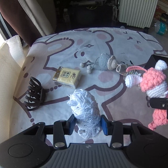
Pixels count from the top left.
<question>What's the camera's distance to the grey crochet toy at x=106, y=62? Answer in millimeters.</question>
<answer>270 millimeters</answer>
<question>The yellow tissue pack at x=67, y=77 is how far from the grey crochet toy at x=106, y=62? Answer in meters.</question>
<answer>0.121 meters</answer>
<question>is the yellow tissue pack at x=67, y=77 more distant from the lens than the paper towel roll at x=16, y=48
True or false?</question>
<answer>False</answer>
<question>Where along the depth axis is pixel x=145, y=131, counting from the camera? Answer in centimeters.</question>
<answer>6.9 centimeters</answer>
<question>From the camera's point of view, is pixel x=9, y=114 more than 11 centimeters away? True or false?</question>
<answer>True</answer>
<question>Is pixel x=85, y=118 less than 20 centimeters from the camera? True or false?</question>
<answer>True</answer>
